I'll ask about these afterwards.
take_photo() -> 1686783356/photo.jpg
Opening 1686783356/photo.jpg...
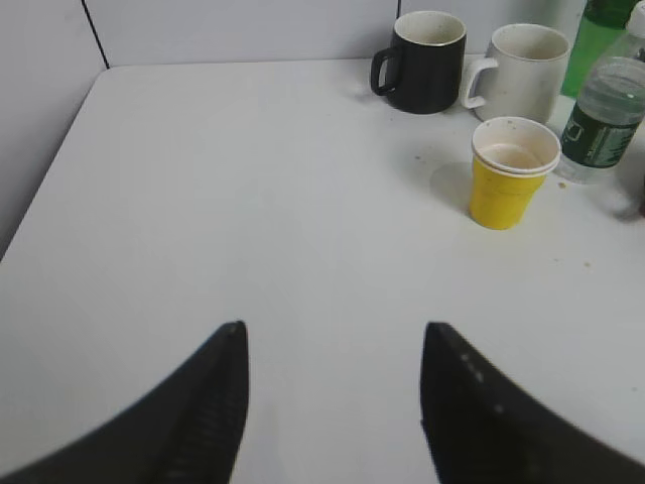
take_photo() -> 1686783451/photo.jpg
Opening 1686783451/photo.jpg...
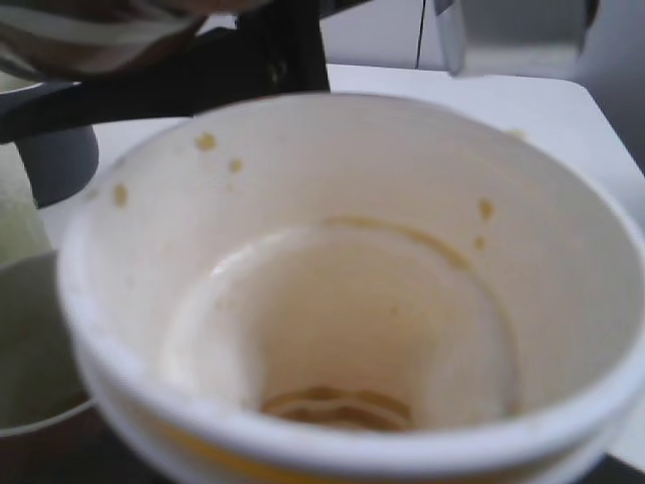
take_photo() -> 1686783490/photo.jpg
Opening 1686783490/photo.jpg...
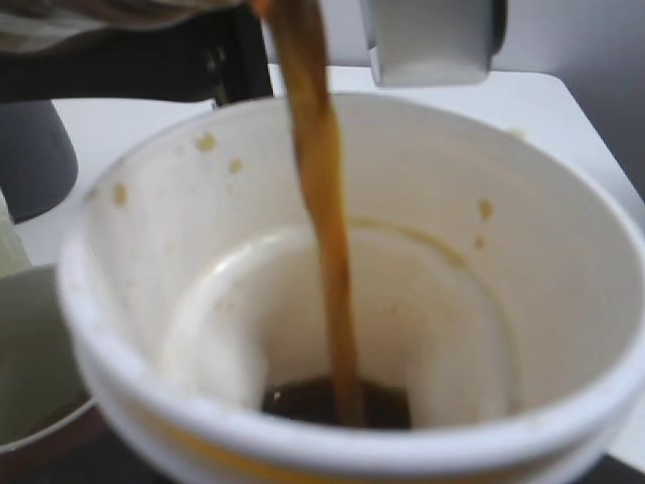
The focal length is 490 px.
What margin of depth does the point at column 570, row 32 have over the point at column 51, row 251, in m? 0.227m
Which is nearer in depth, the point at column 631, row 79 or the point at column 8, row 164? The point at column 8, row 164
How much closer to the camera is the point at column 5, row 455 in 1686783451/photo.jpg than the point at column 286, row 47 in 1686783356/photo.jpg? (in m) 0.522m
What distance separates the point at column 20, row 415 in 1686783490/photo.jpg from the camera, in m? 0.199m
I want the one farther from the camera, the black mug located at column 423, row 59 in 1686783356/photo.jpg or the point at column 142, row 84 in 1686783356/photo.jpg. The point at column 142, row 84 in 1686783356/photo.jpg
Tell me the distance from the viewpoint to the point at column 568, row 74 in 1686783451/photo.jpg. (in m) 0.578m
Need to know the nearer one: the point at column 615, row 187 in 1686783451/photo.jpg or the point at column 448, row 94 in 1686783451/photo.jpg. The point at column 615, row 187 in 1686783451/photo.jpg
